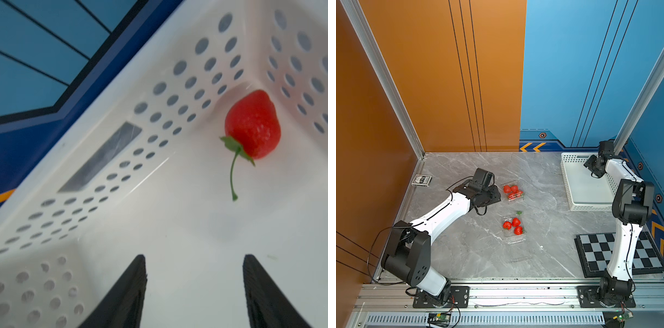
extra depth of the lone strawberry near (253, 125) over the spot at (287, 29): 0.032 meters.
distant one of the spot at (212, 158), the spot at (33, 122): The spot at (33, 122).
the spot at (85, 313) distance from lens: 0.187 meters.
